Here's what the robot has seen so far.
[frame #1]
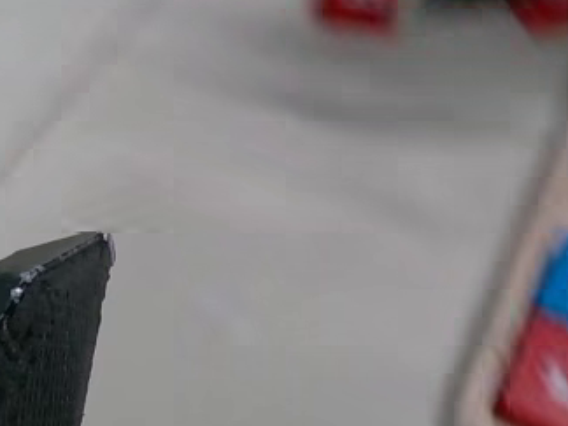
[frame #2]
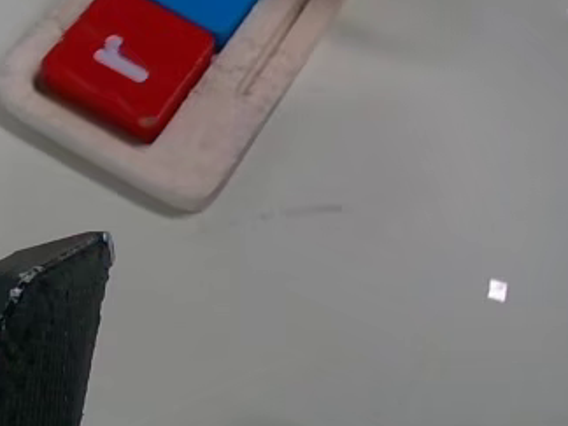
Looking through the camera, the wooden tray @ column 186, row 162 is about 154 millimetres away.
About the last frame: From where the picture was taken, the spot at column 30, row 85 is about 156 millimetres away.
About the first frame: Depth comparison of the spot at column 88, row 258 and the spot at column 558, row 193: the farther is the spot at column 558, row 193.
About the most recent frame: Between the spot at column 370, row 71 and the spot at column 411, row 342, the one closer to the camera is the spot at column 411, row 342.
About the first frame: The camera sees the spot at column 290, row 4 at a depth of 267 millimetres.
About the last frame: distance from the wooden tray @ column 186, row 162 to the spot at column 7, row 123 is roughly 41 millimetres
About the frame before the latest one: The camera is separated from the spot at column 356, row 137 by 226 millimetres.
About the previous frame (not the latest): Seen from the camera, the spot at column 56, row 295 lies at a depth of 81 millimetres.
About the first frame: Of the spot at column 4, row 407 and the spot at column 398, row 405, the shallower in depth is the spot at column 4, row 407.
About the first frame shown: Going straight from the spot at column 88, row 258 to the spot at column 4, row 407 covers 29 millimetres.
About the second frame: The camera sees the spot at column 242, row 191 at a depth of 158 millimetres.
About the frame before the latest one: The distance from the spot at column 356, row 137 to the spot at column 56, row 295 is 157 millimetres.
